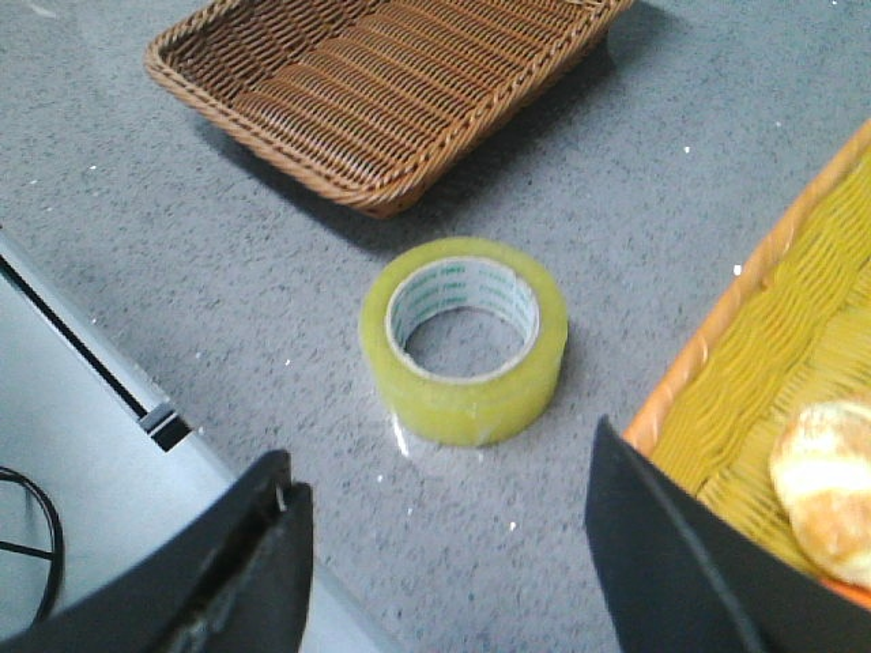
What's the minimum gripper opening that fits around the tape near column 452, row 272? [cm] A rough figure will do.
11 cm
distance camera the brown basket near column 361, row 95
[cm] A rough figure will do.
51 cm
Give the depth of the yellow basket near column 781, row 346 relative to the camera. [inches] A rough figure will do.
14 in
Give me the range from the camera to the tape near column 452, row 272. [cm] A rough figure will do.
38 cm
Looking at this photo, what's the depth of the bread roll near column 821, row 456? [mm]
288 mm
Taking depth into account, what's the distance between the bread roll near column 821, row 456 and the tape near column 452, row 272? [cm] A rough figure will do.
20 cm
